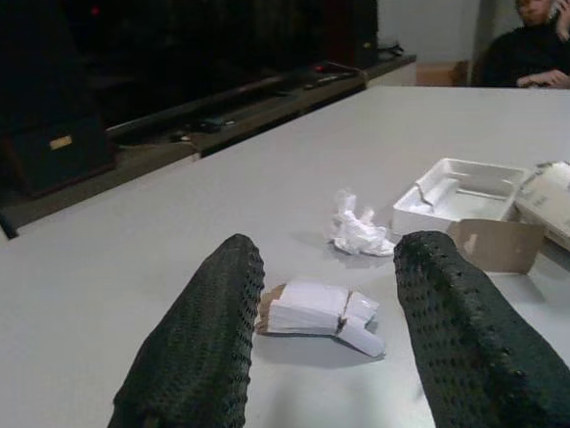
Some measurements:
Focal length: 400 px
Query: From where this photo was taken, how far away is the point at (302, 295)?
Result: 30.3cm
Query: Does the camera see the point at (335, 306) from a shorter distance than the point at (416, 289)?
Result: no
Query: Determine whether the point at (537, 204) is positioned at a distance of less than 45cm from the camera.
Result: yes
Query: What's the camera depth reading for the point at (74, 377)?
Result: 30.3cm
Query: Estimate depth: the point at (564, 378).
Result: 5.6cm
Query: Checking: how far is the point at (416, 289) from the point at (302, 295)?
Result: 22.1cm
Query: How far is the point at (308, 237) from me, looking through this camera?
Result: 42.6cm
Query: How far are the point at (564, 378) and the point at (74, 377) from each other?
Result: 33.3cm
